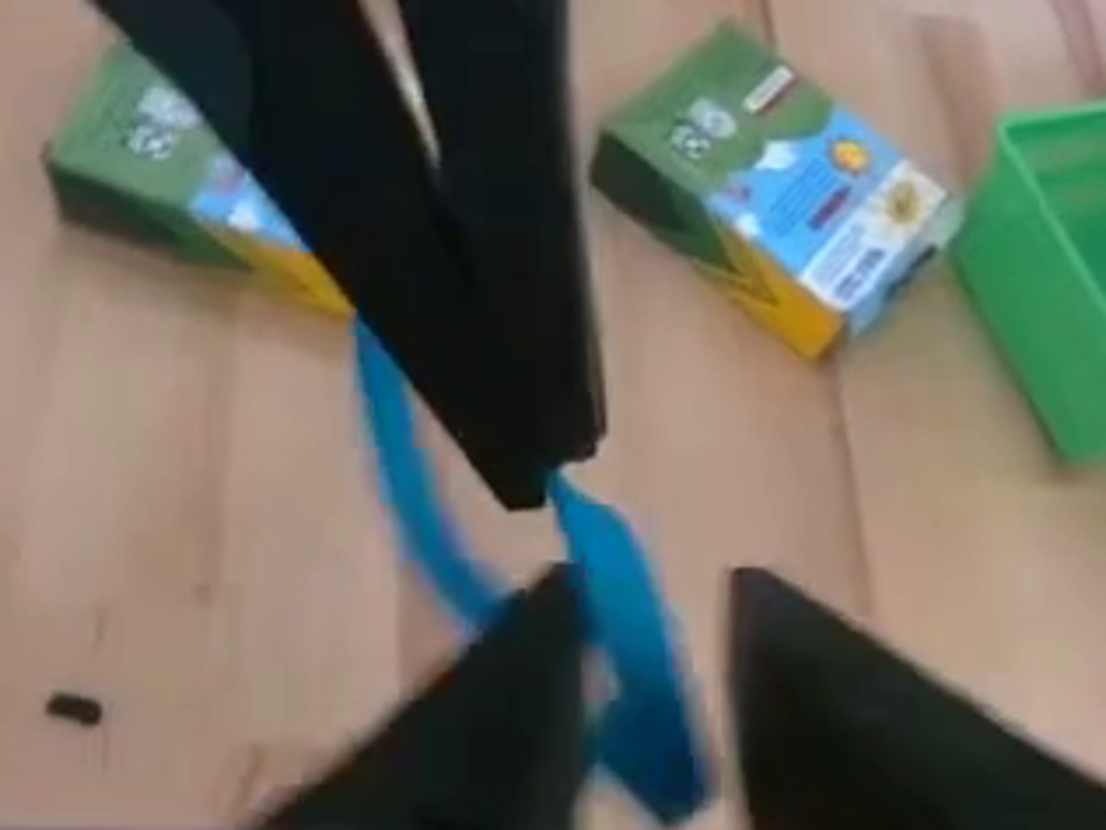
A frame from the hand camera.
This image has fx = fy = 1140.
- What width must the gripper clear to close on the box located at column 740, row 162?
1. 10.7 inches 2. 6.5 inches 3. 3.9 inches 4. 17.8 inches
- 3
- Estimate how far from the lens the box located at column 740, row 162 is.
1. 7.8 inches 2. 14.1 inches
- 2
